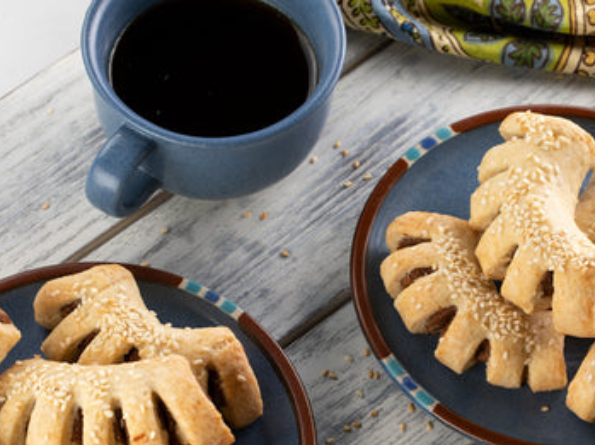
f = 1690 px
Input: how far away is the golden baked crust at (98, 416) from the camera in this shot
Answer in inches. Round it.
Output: 25 inches
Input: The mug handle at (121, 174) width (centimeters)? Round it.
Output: 3 centimeters
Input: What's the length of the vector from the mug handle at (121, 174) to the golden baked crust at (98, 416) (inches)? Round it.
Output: 4 inches
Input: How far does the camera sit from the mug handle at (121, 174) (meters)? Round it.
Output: 0.66 meters
